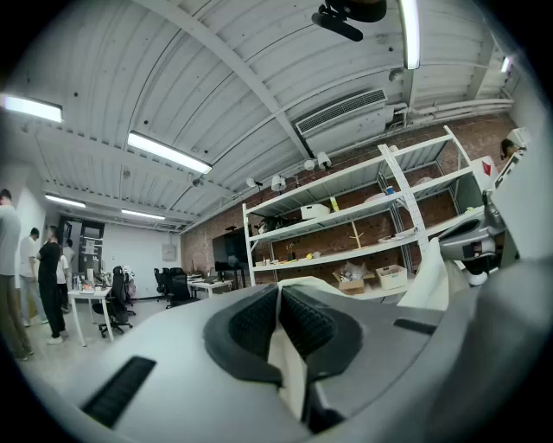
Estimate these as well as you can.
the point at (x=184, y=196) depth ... 2.86 metres
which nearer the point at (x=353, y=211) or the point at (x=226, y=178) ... the point at (x=353, y=211)
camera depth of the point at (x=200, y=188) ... 2.43 metres
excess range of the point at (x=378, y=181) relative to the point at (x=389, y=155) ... 0.51 metres
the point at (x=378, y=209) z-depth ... 1.40 metres
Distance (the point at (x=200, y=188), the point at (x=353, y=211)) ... 2.71 metres
